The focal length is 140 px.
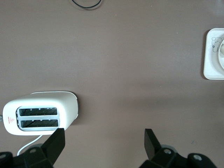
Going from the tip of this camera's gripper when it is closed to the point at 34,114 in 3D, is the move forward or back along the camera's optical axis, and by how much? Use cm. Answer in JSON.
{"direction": "forward", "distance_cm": 30.7}

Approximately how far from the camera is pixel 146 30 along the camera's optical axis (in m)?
0.58

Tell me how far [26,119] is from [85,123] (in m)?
0.24

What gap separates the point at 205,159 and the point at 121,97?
1.691ft

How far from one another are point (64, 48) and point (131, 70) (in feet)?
1.00

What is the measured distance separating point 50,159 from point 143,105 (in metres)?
0.53

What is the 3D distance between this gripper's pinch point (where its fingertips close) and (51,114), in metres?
0.37

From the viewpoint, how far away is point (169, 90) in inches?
24.08

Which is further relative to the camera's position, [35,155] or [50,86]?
[50,86]

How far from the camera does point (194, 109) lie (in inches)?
24.46

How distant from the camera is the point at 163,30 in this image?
0.59 metres

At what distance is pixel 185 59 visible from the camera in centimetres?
59.9

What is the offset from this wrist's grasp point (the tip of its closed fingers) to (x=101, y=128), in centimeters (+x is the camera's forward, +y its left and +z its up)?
(46.0, 4.1, -13.3)

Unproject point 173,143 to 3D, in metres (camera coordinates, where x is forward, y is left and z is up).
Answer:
(0.636, -0.285, -0.273)

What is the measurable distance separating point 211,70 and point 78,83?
59.5cm

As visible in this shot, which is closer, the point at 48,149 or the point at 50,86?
the point at 48,149

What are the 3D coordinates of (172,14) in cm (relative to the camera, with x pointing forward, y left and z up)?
(58.0, -25.6, 30.6)

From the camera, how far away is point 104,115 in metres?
0.62

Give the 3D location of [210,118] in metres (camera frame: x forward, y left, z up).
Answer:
(0.626, -0.452, -0.155)

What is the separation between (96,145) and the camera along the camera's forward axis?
63.2 centimetres

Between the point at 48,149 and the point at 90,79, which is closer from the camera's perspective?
the point at 48,149

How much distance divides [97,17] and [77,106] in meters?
0.40

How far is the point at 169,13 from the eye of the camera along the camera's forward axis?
1.900ft

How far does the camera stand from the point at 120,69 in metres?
0.60

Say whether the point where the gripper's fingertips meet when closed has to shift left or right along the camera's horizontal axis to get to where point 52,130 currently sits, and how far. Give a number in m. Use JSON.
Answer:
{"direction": "left", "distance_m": 0.197}
